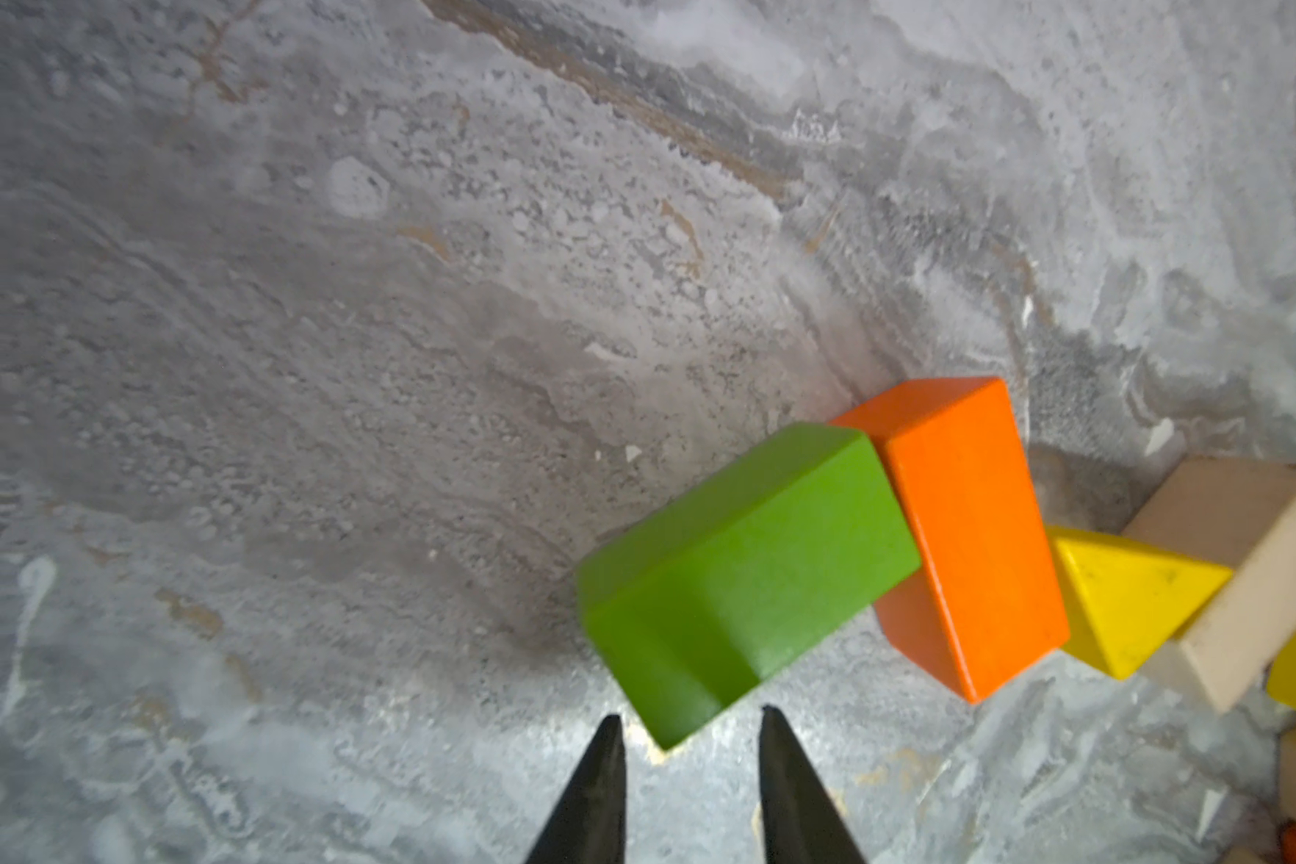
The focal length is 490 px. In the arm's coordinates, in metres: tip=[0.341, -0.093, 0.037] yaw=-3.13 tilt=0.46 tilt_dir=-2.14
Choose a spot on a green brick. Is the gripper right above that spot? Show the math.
Green brick: at (746, 571)
Where the gripper would land: (668, 672)
Gap right in the picture ≈ 0.008 m
Gap up in the picture ≈ 0.031 m
Picture right, in the arm's axes = (cos(yaw), sin(yaw)) = (cos(-3.13), sin(-3.13)) = (-1.000, -0.012)
Picture up, in the arm's axes = (-sin(yaw), cos(yaw)) = (0.012, -1.000)
Move = gap right × picture right + gap up × picture up = 0.008 × (-1.000, -0.012) + 0.031 × (0.012, -1.000) = (-0.008, -0.031) m
Goal = tip + move = (0.341, -0.093) + (-0.008, -0.031) = (0.333, -0.124) m
Distance to move = √((-0.008)² + (-0.031)²) = 0.032 m
Lined up (within 0.02 m)? 0.032 ≥ 0.02, so no
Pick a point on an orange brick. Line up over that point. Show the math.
Orange brick: at (977, 616)
Where the gripper would land: (668, 672)
Gap right in the picture ≈ 0.058 m
Gap up in the picture ≈ 0.017 m
Picture right, in the arm's axes = (cos(yaw), sin(yaw)) = (cos(-3.13), sin(-3.13)) = (-1.000, -0.012)
Picture up, in the arm's axes = (-sin(yaw), cos(yaw)) = (0.012, -1.000)
Move = gap right × picture right + gap up × picture up = 0.058 × (-1.000, -0.012) + 0.017 × (0.012, -1.000) = (-0.058, -0.018) m
Goal = tip + move = (0.341, -0.093) + (-0.058, -0.018) = (0.283, -0.111) m
Distance to move = √((-0.058)² + (-0.018)²) = 0.061 m
Lined up already (within 0.02 m)? 0.061 ≥ 0.02, so no
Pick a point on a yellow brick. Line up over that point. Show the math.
Yellow brick: at (1134, 589)
Where the gripper would land: (668, 672)
Gap right in the picture ≈ 0.101 m
Gap up in the picture ≈ 0.020 m
Picture right, in the arm's axes = (cos(yaw), sin(yaw)) = (cos(-3.13), sin(-3.13)) = (-1.000, -0.012)
Picture up, in the arm's axes = (-sin(yaw), cos(yaw)) = (0.012, -1.000)
Move = gap right × picture right + gap up × picture up = 0.101 × (-1.000, -0.012) + 0.020 × (0.012, -1.000) = (-0.101, -0.021) m
Goal = tip + move = (0.341, -0.093) + (-0.101, -0.021) = (0.240, -0.114) m
Distance to move = √((-0.101)² + (-0.021)²) = 0.103 m
Lined up already (within 0.02 m)? 0.103 ≥ 0.02, so no
